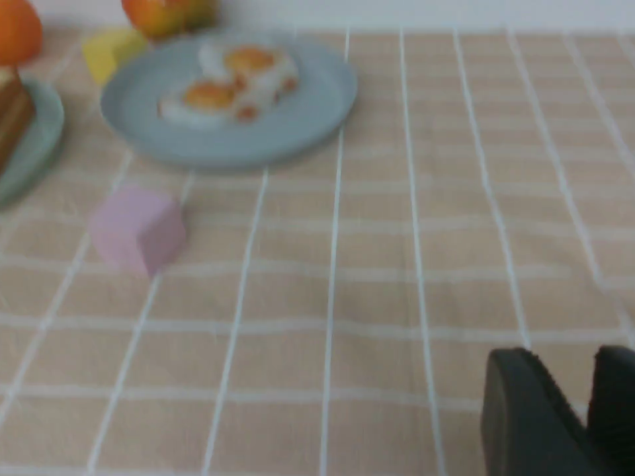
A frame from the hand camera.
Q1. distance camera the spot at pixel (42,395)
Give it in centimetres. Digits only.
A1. 27.5

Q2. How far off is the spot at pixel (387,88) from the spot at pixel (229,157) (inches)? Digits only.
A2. 6.2

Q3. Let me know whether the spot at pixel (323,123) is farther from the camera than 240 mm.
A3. yep

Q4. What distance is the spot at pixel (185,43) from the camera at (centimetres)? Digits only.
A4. 49.2

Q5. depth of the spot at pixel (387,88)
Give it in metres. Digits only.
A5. 0.474

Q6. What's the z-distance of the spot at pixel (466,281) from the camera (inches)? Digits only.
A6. 12.5

